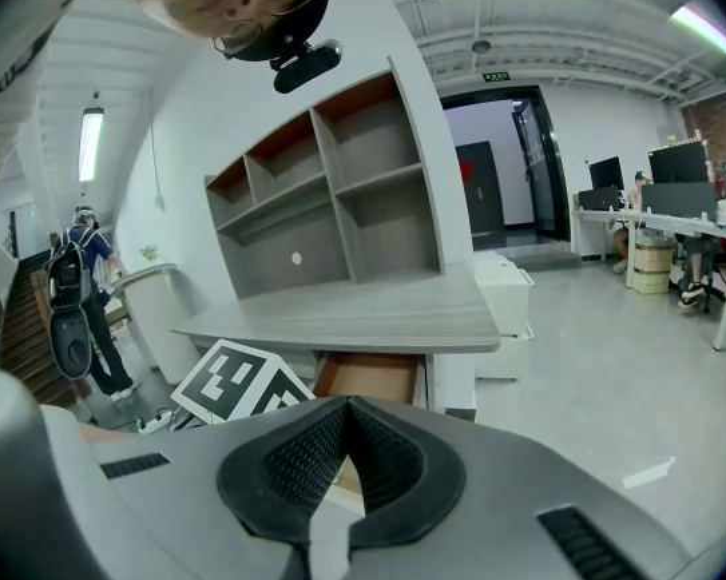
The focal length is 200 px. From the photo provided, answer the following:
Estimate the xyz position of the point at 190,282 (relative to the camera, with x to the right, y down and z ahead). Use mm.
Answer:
(-1260, -60, 1200)

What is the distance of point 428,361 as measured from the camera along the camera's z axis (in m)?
0.28

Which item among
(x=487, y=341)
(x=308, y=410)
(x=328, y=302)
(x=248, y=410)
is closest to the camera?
(x=308, y=410)

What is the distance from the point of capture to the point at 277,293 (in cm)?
78.0

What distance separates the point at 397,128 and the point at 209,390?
0.71 m

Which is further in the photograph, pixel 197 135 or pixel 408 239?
pixel 197 135

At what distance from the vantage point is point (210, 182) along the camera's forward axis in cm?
67.9

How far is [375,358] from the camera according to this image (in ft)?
1.34

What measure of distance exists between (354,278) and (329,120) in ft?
1.71

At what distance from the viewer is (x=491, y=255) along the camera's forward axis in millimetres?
1291

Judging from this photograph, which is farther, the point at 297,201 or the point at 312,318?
the point at 297,201

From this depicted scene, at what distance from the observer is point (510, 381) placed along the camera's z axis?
2.884 feet

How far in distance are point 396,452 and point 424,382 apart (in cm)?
24.5

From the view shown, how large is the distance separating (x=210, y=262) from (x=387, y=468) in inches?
53.16

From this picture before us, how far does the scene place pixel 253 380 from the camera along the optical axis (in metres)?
0.12

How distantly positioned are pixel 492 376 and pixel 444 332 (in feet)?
3.19

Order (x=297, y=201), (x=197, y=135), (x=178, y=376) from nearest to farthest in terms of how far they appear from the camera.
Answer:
1. (x=297, y=201)
2. (x=197, y=135)
3. (x=178, y=376)

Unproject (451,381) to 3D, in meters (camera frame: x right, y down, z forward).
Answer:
(0.365, 0.374, 0.753)

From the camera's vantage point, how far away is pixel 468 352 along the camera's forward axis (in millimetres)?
205

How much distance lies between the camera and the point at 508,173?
9.539 ft

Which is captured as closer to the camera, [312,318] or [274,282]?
[312,318]

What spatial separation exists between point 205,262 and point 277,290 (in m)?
0.62

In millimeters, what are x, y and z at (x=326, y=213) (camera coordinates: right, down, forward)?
(-126, -273, 684)
